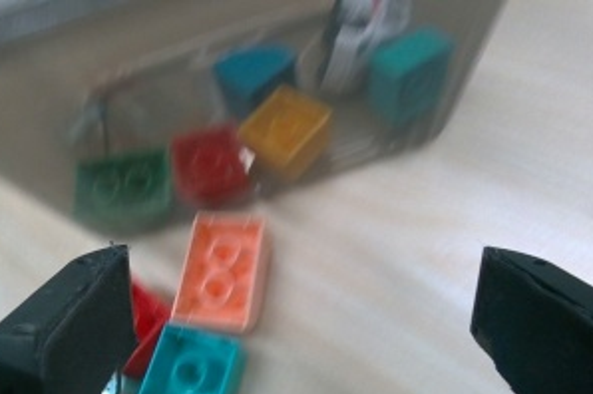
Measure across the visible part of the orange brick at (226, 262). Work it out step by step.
Real span ~ 5.0 cm
Opposite edges: (212, 326), (237, 214)
Span in pixels = sqrt((237 - 212)**2 + (326 - 214)**2) = 115 px
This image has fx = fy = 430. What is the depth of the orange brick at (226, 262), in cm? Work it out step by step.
Distance = focal length * real span / span in pixels = 430 * 5.0 / 115 = 18.7 cm
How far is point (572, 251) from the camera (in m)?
0.181
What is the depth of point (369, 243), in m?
0.199
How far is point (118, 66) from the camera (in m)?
0.123
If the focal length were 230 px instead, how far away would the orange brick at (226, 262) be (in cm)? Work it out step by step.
Distance = focal length * real span / span in pixels = 230 * 5.0 / 115 = 10.0 cm
